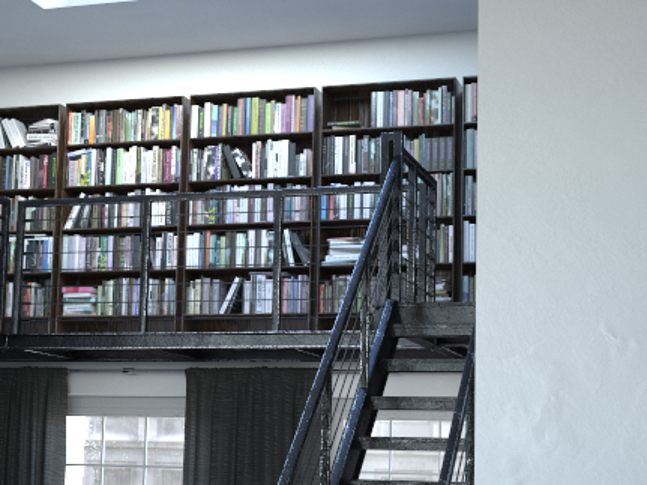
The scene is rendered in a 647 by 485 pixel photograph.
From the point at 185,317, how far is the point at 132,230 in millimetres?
724

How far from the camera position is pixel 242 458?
8.40 metres

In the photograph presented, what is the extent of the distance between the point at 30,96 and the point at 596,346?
22.0ft

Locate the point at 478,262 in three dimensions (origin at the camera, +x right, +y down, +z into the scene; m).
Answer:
(0.41, 0.05, 3.55)

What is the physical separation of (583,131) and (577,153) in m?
0.06

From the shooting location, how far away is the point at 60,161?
8.95 metres

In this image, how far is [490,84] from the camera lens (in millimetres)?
3622

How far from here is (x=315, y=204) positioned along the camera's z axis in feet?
27.6

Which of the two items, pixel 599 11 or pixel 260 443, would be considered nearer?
pixel 599 11

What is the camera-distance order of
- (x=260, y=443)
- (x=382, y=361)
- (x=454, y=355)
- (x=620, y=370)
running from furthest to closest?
1. (x=260, y=443)
2. (x=454, y=355)
3. (x=382, y=361)
4. (x=620, y=370)

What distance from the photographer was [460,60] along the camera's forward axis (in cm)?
852

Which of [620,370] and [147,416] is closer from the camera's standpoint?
[620,370]

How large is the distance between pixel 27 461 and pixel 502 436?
5945 millimetres

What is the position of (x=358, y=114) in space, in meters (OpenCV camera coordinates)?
(0.22, -0.82, 8.65)

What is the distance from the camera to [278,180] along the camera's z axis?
8.51m

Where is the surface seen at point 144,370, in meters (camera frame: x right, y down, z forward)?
(-1.18, 0.84, 8.70)

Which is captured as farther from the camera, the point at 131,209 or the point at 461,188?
the point at 131,209

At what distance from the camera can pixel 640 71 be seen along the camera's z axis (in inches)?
138

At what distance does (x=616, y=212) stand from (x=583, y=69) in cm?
39

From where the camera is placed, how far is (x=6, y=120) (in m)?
9.10

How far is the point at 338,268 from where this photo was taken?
8287 mm

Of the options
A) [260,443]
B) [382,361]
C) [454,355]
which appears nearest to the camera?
[382,361]

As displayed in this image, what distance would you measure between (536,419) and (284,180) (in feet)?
17.1
